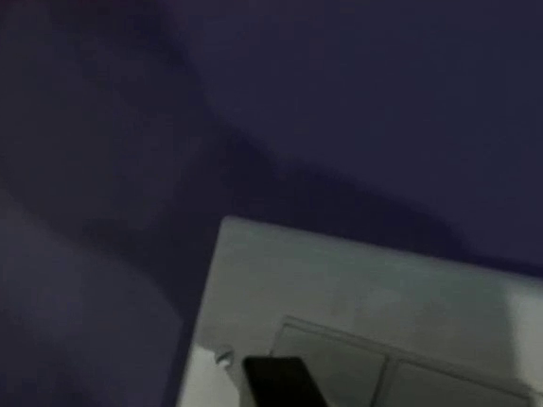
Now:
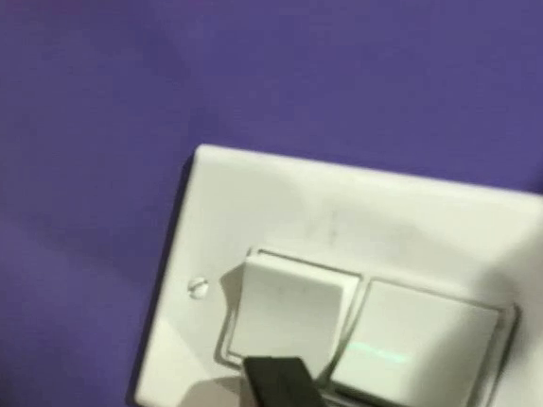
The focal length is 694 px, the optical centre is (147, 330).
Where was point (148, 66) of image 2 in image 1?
[174, 136]
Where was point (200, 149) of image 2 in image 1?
[226, 220]
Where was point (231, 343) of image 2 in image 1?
out of view
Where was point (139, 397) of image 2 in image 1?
out of view
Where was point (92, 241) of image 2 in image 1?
[119, 303]
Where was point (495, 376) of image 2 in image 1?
out of view
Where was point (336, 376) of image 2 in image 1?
out of view
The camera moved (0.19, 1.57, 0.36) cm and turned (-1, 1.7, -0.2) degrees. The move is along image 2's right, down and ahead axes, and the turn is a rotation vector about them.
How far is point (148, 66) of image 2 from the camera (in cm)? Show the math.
In image 1: (174, 136)
Lens distortion: small
Without the rotation = (174, 136) rotated by (1, -1.7, 0.2) degrees = (154, 123)
Disparity in y = 123 - 66 = 57 px
Pixels from centre = 123 - 330 = -207 px
Depth = (focal length * move down - pixels from centre * move ahead) / disparity = (694 * 1.57 - (-207) * 0.36) / 57 = (1089.58 - (-74.52)) / 57 = 1164.1 / 57 = 20.4 cm
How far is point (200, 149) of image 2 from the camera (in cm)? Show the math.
In image 1: (226, 220)
Lens distortion: small
Without the rotation = (226, 220) rotated by (1, -1.7, 0.2) degrees = (206, 208)
Disparity in y = 208 - 149 = 59 px
Pixels from centre = 208 - 330 = -122 px
Depth = (focal length * move down - pixels from centre * move ahead) / disparity = (694 * 1.57 - (-122) * 0.36) / 59 = (1089.58 - (-43.92)) / 59 = 1133.5 / 59 = 19.2 cm
